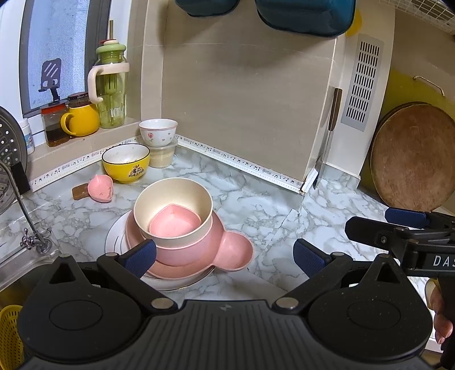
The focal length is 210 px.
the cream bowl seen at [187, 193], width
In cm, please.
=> ~11.3 cm
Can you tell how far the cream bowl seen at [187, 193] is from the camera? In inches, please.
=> ~13.2 in
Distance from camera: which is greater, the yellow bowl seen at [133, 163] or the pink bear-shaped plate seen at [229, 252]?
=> the yellow bowl
